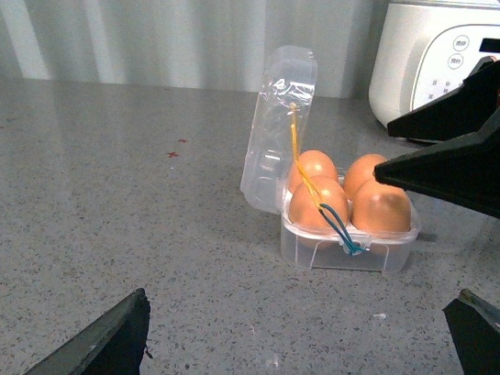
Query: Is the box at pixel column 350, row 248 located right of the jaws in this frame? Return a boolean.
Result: true
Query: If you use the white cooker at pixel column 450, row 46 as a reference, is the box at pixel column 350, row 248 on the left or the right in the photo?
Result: left
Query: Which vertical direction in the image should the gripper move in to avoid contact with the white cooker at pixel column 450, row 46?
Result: down
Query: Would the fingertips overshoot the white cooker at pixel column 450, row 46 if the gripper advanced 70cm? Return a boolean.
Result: true
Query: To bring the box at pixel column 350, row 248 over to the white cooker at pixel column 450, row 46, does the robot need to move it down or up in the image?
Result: up
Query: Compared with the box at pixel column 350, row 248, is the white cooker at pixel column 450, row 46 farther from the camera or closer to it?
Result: farther
